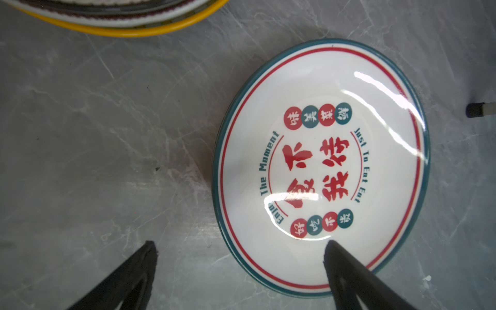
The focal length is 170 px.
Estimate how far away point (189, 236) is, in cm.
15.2
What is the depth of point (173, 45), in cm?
13.6
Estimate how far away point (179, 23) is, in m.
0.101
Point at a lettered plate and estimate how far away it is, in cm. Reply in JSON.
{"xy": [322, 166], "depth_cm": 15.7}
